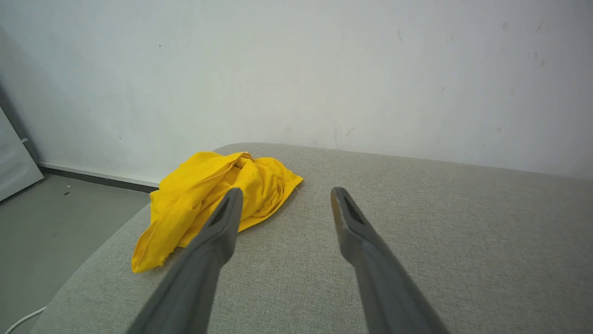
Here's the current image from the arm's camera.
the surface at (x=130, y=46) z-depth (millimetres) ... 678
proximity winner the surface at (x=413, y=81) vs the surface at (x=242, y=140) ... surface at (x=413, y=81)
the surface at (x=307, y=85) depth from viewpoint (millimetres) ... 604
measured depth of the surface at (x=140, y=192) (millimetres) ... 1039
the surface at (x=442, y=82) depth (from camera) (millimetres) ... 518
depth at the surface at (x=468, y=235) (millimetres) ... 273
